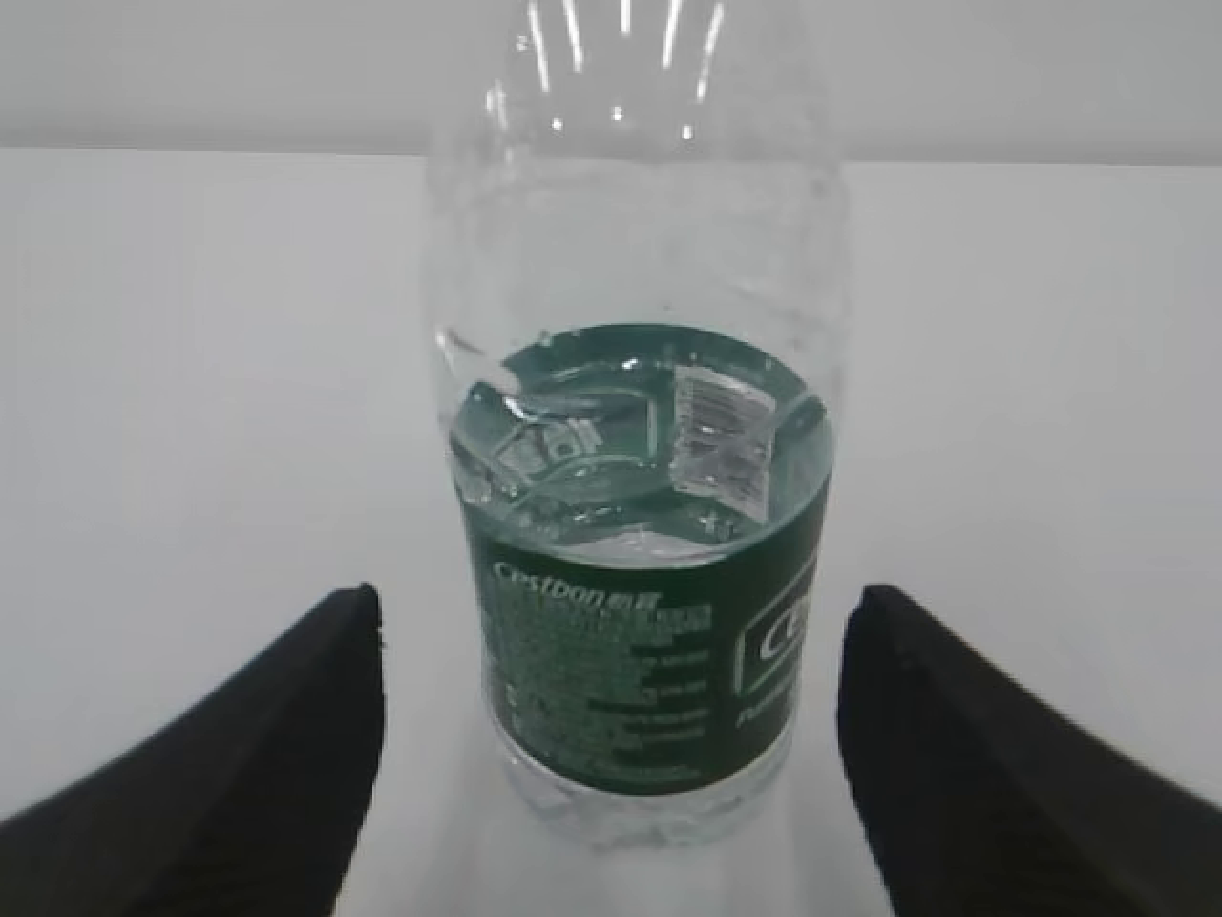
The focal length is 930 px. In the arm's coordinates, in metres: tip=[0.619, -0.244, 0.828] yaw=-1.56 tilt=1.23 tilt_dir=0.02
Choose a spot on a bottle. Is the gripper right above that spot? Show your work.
Bottle: at (640, 575)
Going straight down, the gripper lands at: (605, 713)
Error right in the image ≈ 0.004 m
Error up in the image ≈ 0.005 m
Image right, in the arm's axes = (cos(yaw), sin(yaw)) = (cos(-1.56), sin(-1.56)) = (0.011, -1.000)
Image up, in the arm's axes = (-sin(yaw), cos(yaw)) = (1.000, 0.011)
Move = error right × image right + error up × image up = 0.004 × (0.011, -1.000) + 0.005 × (1.000, 0.011) = (0.005, -0.004) m
Target = tip + move = (0.619, -0.244) + (0.005, -0.004) = (0.624, -0.248) m
Distance to move = √(0.005² + (-0.004)²) = 0.006 m
Lined up (within 0.02 m)? 0.006 < 0.02, so yes
